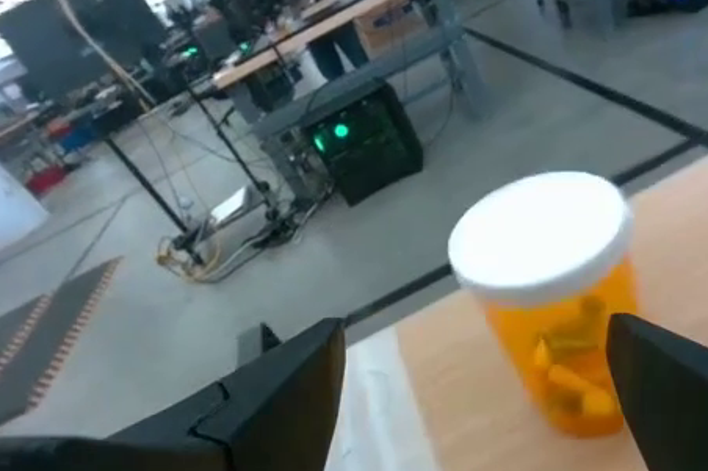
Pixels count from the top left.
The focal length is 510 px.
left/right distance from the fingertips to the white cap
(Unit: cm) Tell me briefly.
Just about 1.9 cm right.
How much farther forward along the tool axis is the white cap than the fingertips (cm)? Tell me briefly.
Around 2.8 cm forward.
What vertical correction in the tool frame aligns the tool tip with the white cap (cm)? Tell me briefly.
1.2 cm up.
